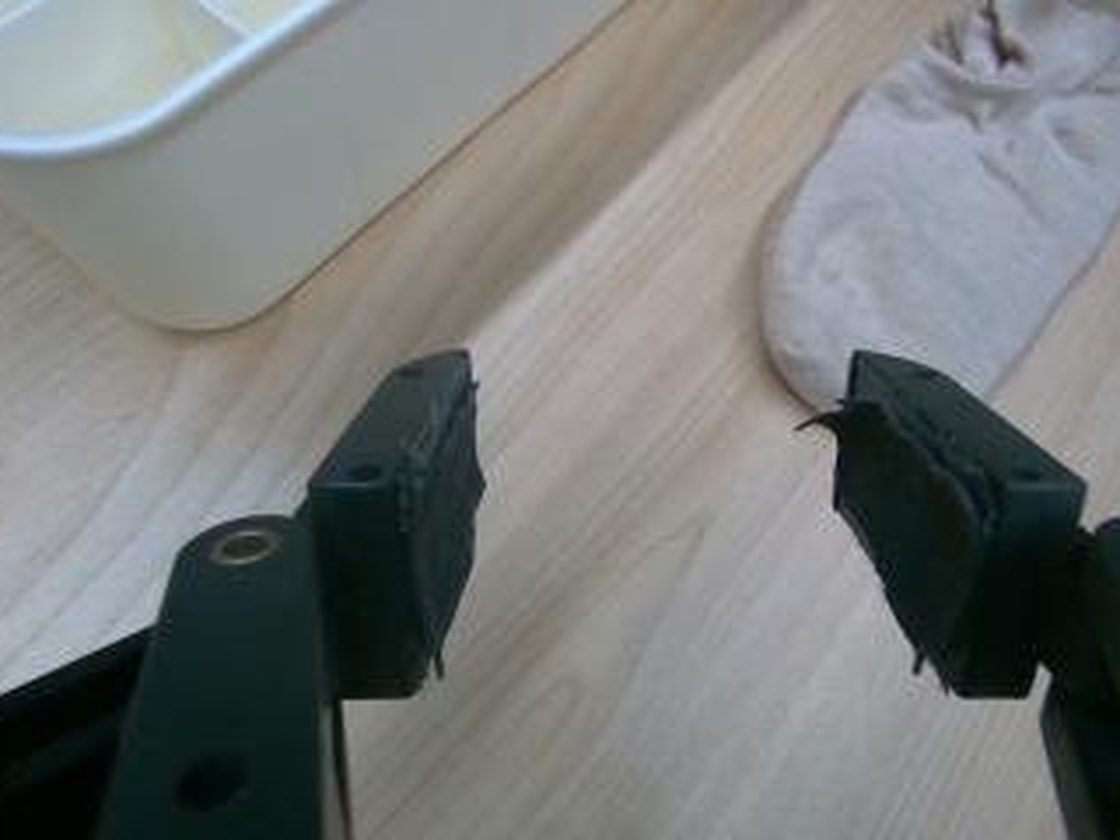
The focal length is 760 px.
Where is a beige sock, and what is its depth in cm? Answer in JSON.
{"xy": [953, 208], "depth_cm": 23.4}
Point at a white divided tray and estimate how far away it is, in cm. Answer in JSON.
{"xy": [194, 131], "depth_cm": 13.0}
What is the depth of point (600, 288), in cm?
20.9
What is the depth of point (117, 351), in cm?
18.4
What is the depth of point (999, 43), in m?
0.26
